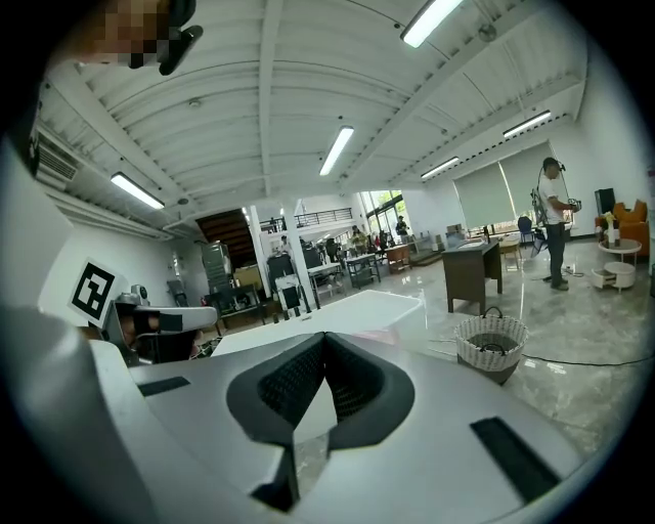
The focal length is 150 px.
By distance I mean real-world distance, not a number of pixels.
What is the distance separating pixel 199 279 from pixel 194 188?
9.919ft

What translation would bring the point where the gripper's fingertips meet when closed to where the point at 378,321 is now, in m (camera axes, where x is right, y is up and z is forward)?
(0.491, -0.544, 1.282)

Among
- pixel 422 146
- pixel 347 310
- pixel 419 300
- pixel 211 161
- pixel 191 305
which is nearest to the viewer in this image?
pixel 419 300

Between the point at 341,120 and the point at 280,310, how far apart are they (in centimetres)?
382.8

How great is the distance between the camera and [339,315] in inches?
55.85

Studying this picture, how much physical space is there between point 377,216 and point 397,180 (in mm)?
1434

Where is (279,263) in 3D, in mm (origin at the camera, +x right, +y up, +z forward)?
(-1178, -96, 3735)

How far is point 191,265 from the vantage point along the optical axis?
400.7 cm

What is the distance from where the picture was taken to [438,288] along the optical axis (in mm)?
2435

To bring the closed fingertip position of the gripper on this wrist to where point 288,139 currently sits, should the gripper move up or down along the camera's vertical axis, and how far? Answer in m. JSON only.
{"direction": "up", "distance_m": 1.930}

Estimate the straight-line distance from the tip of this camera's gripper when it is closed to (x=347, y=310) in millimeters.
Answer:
1434

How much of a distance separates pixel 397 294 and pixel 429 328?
1.37m

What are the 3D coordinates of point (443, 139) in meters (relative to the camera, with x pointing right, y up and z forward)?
(2.595, 2.686, 2.458)

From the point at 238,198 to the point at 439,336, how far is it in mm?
4305

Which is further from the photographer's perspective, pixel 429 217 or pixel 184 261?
pixel 429 217

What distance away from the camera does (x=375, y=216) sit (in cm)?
538.4

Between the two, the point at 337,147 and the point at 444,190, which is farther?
the point at 444,190

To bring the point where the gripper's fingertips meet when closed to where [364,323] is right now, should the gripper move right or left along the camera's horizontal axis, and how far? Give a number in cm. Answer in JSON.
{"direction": "right", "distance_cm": 37.5}

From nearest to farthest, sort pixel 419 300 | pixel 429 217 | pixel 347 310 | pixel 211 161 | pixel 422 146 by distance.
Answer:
pixel 419 300
pixel 347 310
pixel 211 161
pixel 422 146
pixel 429 217

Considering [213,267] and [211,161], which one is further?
[213,267]

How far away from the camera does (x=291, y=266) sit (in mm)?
3850

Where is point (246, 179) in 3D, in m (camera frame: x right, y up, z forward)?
(-1.485, 1.462, 2.460)

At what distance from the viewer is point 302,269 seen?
3.58 m

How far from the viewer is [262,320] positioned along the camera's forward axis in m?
2.86

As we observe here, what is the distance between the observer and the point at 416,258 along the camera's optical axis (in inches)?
186.79

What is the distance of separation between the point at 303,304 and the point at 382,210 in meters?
4.20

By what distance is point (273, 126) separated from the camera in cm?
168.1
